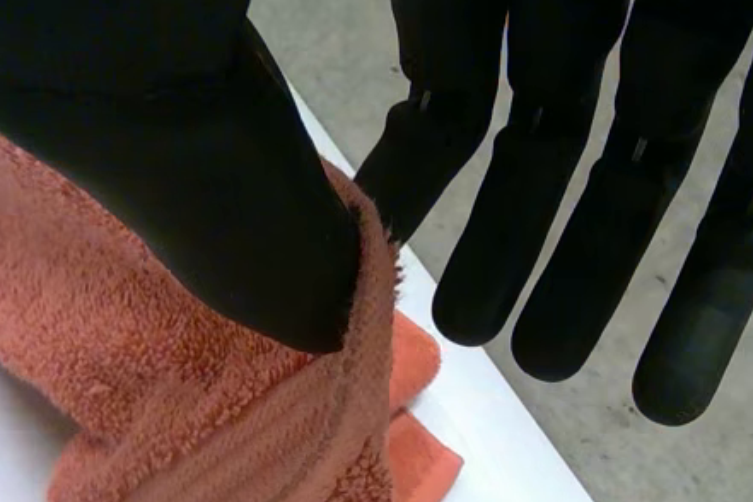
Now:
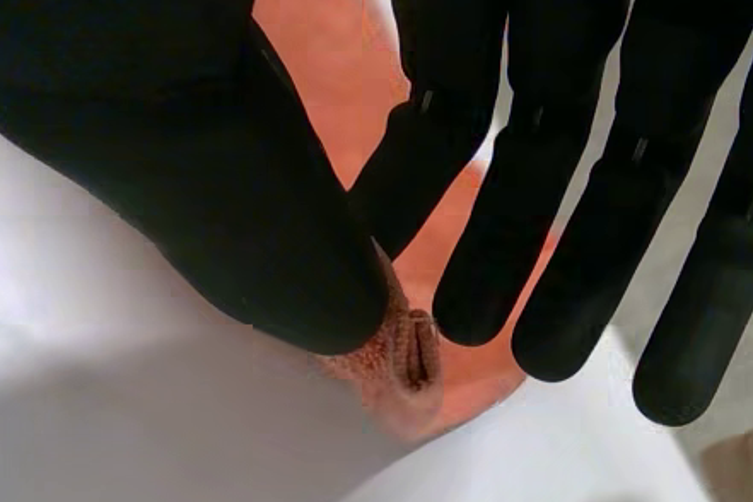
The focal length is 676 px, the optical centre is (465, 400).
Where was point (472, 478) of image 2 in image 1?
out of view
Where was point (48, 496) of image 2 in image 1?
out of view
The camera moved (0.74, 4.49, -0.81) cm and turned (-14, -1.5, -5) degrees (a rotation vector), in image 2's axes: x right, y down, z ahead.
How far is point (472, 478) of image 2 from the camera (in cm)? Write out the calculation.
In image 1: out of view, so can't triangulate
Depth by eye ≈ 31.6 cm
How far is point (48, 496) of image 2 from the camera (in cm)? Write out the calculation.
In image 1: out of view, so can't triangulate
Depth by eye ≈ 16.8 cm
